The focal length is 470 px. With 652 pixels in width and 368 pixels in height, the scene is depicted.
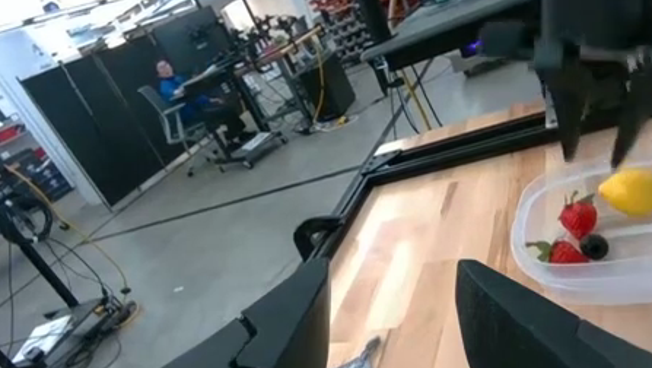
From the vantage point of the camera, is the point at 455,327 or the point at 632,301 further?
the point at 455,327

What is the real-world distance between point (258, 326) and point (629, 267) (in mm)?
393

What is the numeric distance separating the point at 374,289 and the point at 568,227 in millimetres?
264

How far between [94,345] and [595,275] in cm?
316.4

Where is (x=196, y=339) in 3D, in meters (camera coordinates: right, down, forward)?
(-0.668, 0.803, 2.450)

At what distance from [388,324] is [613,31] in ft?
1.242

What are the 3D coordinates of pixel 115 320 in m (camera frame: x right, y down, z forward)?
(-1.335, 0.871, 3.045)

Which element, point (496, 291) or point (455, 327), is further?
point (455, 327)

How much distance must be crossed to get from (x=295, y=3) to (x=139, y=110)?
232.7 centimetres

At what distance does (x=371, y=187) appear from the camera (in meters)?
0.924

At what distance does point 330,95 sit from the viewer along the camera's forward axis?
515.0 centimetres

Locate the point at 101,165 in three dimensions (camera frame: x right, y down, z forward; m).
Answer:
(-2.512, -0.202, 5.419)

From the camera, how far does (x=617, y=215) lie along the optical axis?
1.546 ft

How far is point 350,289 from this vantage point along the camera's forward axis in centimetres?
65.2

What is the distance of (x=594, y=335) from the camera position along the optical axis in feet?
0.217

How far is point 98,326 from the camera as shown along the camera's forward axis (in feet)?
9.819

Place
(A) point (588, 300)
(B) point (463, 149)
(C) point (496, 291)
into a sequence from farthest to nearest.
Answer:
(B) point (463, 149) > (A) point (588, 300) > (C) point (496, 291)

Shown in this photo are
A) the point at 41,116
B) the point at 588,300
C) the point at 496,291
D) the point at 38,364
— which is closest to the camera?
the point at 496,291

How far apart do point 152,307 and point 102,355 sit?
39.5cm

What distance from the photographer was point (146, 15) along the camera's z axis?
6022 mm

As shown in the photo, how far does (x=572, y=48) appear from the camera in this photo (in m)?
0.335

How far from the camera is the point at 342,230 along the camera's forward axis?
0.793 metres

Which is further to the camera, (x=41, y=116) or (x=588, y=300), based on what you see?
(x=41, y=116)
